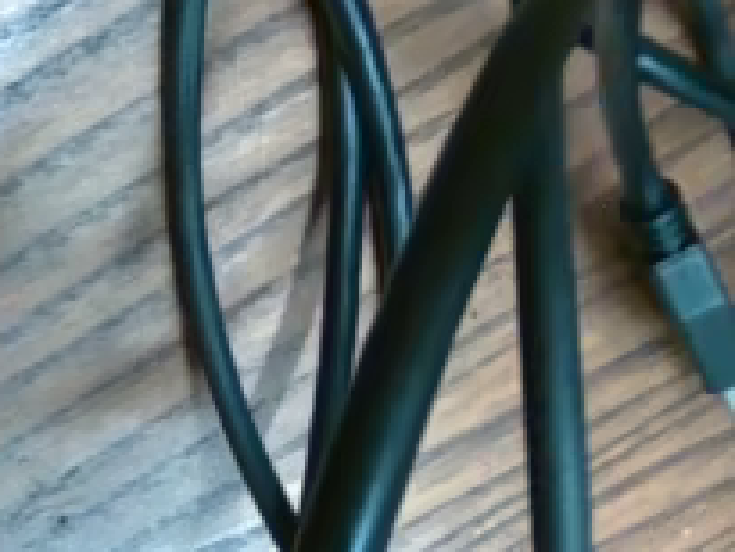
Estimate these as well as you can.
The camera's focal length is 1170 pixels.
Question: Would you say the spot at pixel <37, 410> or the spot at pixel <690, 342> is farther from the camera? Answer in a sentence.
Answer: The spot at pixel <690, 342> is further away.

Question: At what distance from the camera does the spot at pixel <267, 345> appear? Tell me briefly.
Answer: About 0.158 m from the camera.

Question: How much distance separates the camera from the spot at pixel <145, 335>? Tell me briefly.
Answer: Roughly 0.150 m from the viewpoint.

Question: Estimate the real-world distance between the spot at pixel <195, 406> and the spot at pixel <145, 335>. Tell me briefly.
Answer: Somewhere around 0.013 m.

